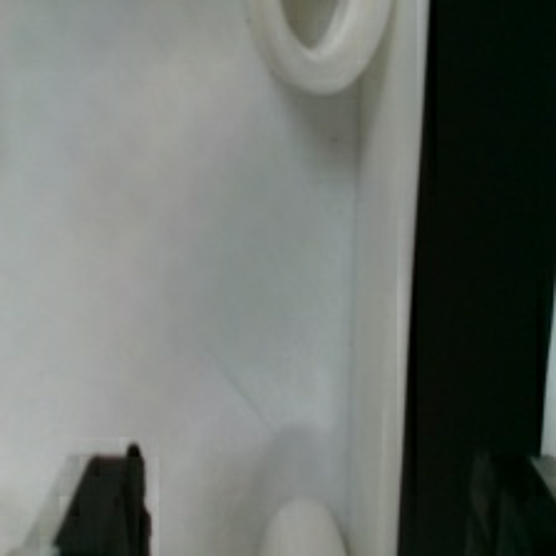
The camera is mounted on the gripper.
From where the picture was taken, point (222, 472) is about 13.3 centimetres away.
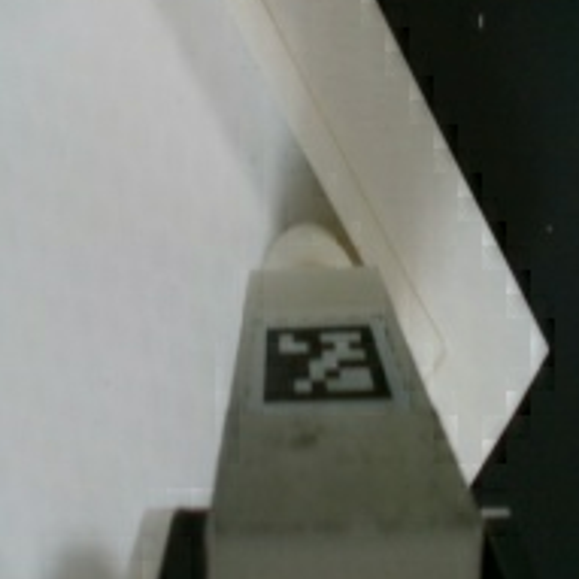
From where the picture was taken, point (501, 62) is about 14.8 centimetres away.
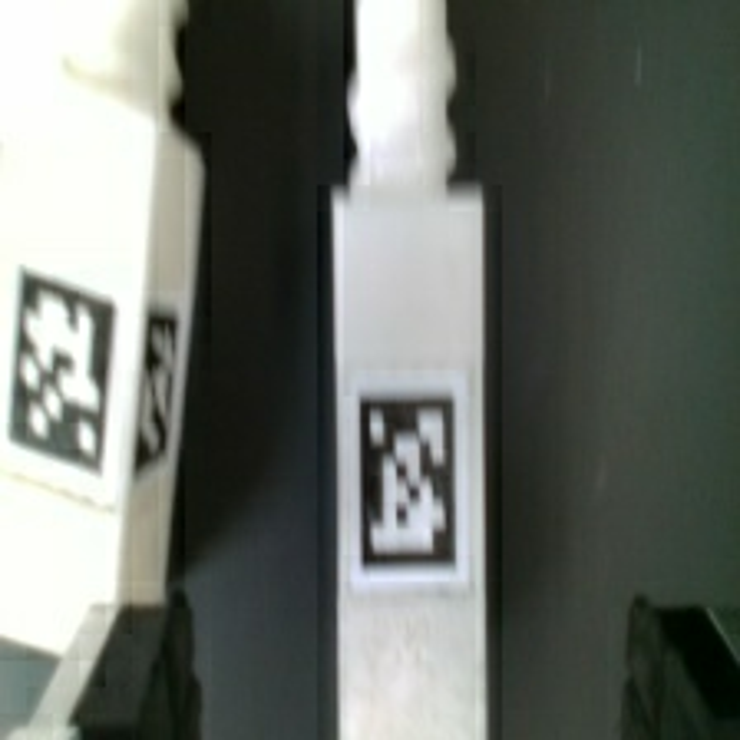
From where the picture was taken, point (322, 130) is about 13.0 centimetres away.
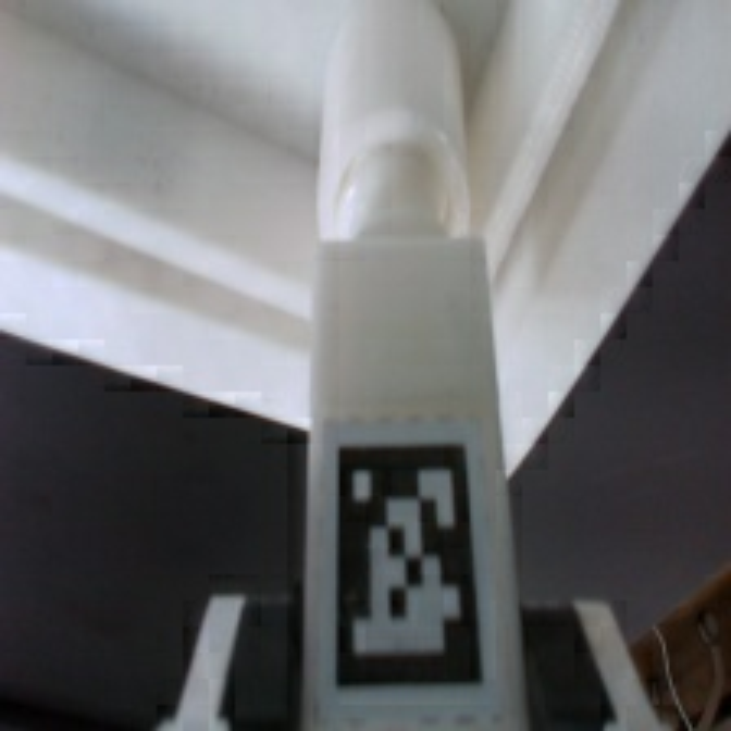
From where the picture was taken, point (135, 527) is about 23.9 centimetres away.
